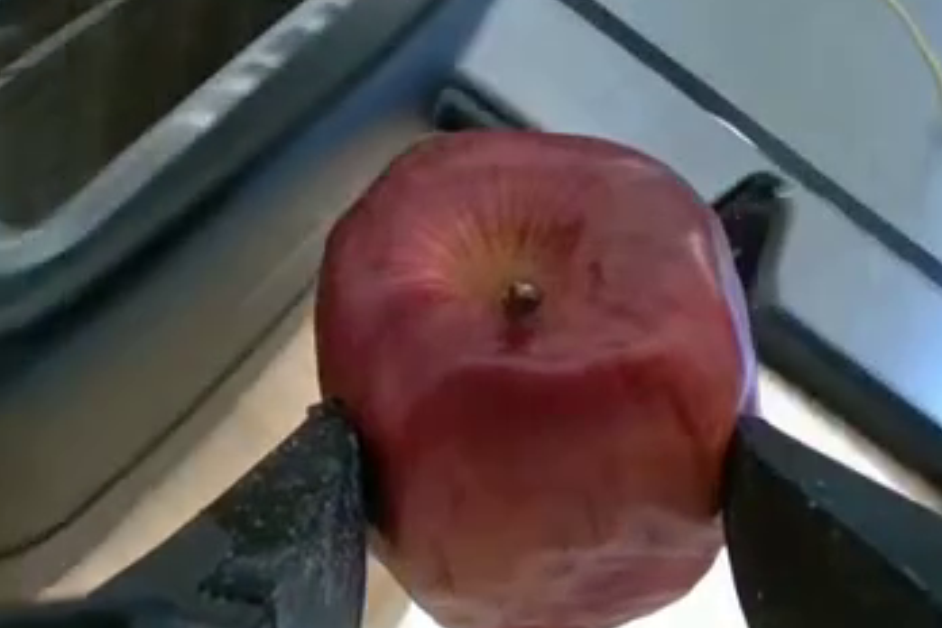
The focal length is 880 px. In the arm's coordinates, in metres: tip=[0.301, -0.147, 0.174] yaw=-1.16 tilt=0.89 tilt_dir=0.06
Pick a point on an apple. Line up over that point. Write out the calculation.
Apple: at (531, 385)
Spot straight below the gripper: (579, 467)
Offset right in the picture ≈ -0.013 m
Offset up in the picture ≈ 0.002 m
Picture right, in the arm's axes = (cos(yaw), sin(yaw)) = (cos(-1.16), sin(-1.16)) = (0.399, -0.917)
Picture up, in the arm's axes = (-sin(yaw), cos(yaw)) = (0.917, 0.399)
Move = offset right * picture right + offset up * picture up = -0.013 * (0.399, -0.917) + 0.002 * (0.917, 0.399) = (-0.003, 0.013) m
New position = tip + move = (0.301, -0.147) + (-0.003, 0.013) = (0.298, -0.134) m
Distance to move = sqrt((-0.003)^2 + 0.013^2) = 0.013 m
Lined up before moving (within 0.02 m)? 0.013 < 0.02, so yes
